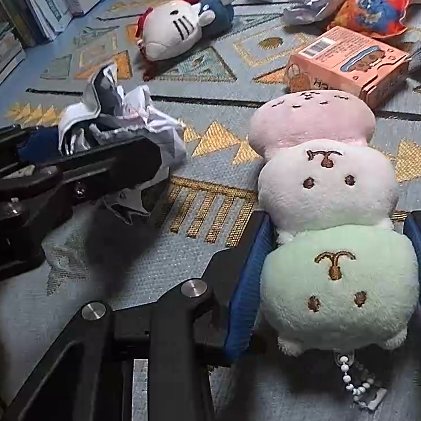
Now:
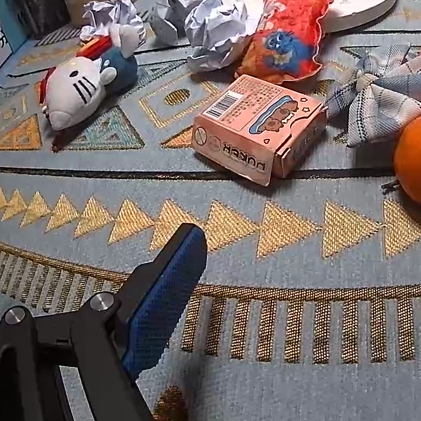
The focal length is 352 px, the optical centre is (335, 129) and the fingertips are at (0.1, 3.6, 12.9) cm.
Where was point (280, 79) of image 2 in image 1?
[369, 35]
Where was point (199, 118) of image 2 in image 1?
[294, 56]
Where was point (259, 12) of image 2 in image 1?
out of view
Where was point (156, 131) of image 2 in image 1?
[248, 68]
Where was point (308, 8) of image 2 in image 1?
out of view
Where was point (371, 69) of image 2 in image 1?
out of view
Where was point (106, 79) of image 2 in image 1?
[205, 20]
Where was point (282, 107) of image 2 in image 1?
[371, 53]
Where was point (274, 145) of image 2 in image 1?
[362, 81]
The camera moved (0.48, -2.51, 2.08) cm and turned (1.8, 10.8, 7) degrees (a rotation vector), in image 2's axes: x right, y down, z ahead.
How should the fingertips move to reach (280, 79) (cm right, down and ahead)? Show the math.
In image 1: (369, 35)
Lens distortion: small
Corrected for the turn = (369, 35) rotated by (-1.8, -10.8, -7) degrees = (292, 47)
Shift in y = 47 - 79 = -32 px
Pixels from centre = 47 - 129 = -82 px
Depth = (focal length * move down - pixels from centre * move ahead) / shift = (352 * (-2.51) - (-82) * 2.08) / (-32) = (-883.52 - (-170.56)) / (-32) = -712.96 / (-32) = 22.3 cm
Right of the camera = (x - centre x) * depth / focal length = (280 - 335) * 22.3 / 352 = -3.5 cm
Down from the camera = (y - centre y) * depth / focal length = (79 - 129) * 22.3 / 352 = -3.2 cm
From the fingertips = (right, down, depth) - fingertips = (-3.5, -3.2, 22.3) - (0.1, 3.6, 12.9) = (-3.6, -6.8, 9.4) cm
Is that point where the fingertips would close? no
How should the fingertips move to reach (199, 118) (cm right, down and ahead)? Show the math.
In image 1: (294, 56)
Lens distortion: small
Corrected for the turn = (294, 56) rotated by (-1.8, -10.8, -7) degrees = (217, 74)
Shift in y = 74 - 118 = -44 px
Pixels from centre = 74 - 129 = -55 px
Depth = (focal length * move down - pixels from centre * move ahead) / shift = (352 * (-2.51) - (-55) * 2.08) / (-44) = (-883.52 - (-114.4)) / (-44) = -769.12 / (-44) = 17.5 cm
Right of the camera ~ -7.1 cm
Down from the camera ~ -0.6 cm
From the fingertips = (right, down, depth) - fingertips = (-7.1, -0.6, 17.5) - (0.1, 3.6, 12.9) = (-7.2, -4.2, 4.6) cm
Is that point where the fingertips would close? no
